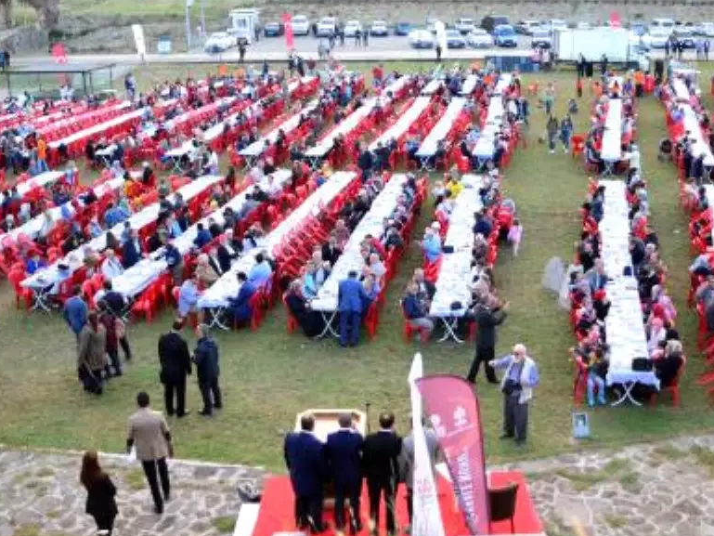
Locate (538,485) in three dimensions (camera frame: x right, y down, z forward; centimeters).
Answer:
(199, 237, 982)

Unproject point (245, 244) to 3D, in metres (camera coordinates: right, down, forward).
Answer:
(-2.02, -0.42, 16.62)

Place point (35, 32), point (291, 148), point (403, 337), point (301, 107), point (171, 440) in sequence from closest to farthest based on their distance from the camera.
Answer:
point (171, 440), point (403, 337), point (291, 148), point (301, 107), point (35, 32)

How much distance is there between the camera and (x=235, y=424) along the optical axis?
11487 millimetres

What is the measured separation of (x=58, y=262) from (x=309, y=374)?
5.84 m

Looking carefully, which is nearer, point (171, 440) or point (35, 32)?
point (171, 440)

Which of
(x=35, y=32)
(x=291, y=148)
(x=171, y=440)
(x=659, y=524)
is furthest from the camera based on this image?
(x=35, y=32)

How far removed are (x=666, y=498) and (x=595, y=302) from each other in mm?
4147

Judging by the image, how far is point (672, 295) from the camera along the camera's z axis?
15193 millimetres

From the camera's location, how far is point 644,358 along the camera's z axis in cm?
1134

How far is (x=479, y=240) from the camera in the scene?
51.3ft

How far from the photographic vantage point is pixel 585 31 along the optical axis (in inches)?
1566

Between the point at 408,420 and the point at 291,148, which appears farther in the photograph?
the point at 291,148

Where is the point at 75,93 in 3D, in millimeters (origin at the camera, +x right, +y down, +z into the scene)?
(-11876, -7397, 39036)

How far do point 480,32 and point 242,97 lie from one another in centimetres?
2235

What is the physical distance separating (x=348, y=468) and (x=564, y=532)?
7.75 feet

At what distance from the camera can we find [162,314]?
15.4m

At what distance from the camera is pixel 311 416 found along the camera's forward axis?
918cm

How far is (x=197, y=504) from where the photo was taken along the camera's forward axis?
9.75 metres

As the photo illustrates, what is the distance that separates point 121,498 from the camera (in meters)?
9.98

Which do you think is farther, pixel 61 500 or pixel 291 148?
pixel 291 148

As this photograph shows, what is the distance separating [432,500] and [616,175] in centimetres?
1750

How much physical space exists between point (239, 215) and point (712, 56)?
34398mm
